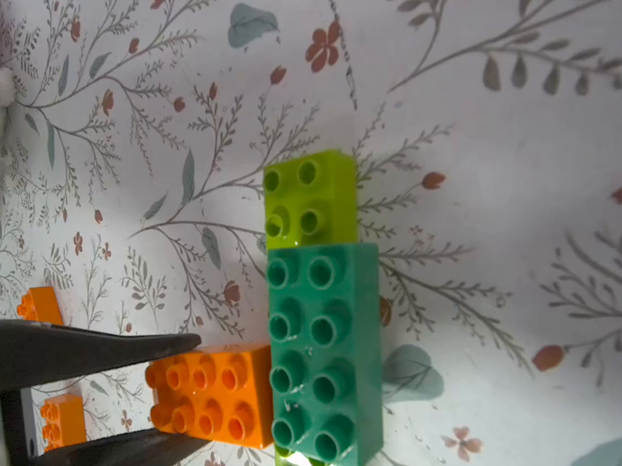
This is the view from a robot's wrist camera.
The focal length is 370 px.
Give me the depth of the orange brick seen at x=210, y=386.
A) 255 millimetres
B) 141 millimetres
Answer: B
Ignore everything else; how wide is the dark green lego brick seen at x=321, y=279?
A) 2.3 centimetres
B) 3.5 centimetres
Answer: B
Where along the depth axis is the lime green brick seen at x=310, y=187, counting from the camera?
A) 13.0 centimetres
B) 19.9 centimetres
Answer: A
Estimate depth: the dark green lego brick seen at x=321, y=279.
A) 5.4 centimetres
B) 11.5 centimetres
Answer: B
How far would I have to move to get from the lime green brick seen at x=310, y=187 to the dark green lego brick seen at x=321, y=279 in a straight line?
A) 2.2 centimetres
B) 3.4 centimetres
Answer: B
